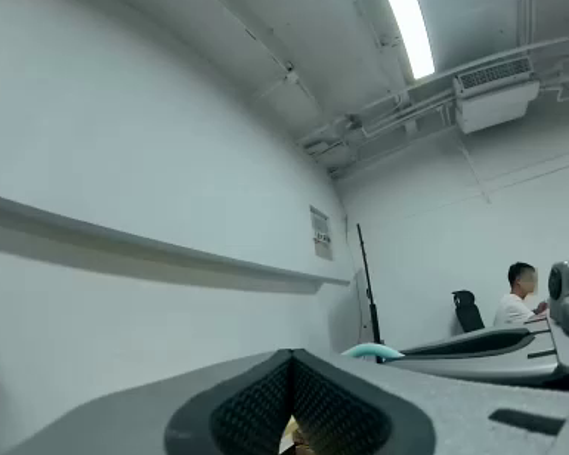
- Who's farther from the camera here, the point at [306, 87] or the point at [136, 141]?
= point at [306, 87]
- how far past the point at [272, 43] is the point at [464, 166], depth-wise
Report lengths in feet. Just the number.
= 2.2
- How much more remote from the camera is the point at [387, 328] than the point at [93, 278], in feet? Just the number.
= 5.2
